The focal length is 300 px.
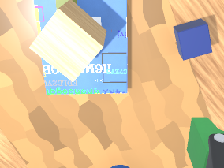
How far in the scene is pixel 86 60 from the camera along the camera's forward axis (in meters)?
0.358

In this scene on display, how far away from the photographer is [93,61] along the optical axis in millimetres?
452

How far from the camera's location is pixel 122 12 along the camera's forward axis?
42.6cm

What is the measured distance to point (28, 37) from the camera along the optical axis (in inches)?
18.34

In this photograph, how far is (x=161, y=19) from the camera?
1.480ft

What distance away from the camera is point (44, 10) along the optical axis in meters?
0.428

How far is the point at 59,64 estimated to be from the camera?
361 mm

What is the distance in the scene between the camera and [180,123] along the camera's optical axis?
51.1 cm

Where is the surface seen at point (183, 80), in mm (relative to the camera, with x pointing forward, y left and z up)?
(484, -114, 5)

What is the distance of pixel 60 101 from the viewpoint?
0.502 meters

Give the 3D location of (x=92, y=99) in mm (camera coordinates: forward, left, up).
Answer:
(500, 31, -26)
